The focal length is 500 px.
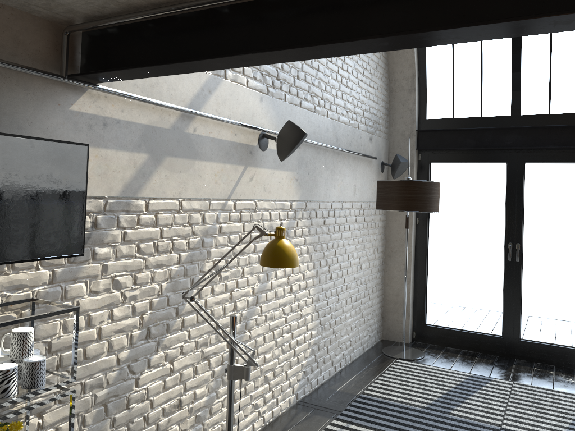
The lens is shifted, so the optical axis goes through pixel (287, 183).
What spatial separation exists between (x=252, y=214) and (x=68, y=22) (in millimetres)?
1827

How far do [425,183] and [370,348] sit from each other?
99.6 inches

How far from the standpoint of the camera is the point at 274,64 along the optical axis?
12.4ft

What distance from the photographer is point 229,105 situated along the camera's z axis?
329 cm

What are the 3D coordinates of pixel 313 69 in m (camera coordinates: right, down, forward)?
(0.23, -1.01, 4.38)

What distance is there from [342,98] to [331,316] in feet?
7.06

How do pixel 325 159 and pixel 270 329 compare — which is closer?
pixel 270 329

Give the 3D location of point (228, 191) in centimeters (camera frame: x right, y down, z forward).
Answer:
(-39, 6, 330)

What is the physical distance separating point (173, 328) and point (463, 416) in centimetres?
265

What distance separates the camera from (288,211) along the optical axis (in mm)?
4041

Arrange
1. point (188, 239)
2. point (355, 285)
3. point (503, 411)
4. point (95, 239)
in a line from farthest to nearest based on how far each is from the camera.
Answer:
point (355, 285)
point (503, 411)
point (188, 239)
point (95, 239)

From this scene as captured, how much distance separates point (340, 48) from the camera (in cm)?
164

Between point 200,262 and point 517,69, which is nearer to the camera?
point 200,262

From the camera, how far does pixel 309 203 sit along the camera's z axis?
4371 mm

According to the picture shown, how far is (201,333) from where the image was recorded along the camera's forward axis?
3079mm

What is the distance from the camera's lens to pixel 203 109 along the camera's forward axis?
3.05 meters

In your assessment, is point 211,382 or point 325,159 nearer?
point 211,382

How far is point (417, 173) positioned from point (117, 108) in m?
4.55

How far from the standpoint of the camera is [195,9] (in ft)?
6.34

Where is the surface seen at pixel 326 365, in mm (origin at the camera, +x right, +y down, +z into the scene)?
(374, 1750, 4765)

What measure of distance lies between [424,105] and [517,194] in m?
1.53

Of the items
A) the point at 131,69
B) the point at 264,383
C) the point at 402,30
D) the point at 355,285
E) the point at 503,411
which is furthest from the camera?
the point at 355,285

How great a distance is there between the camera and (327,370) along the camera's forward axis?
479 cm
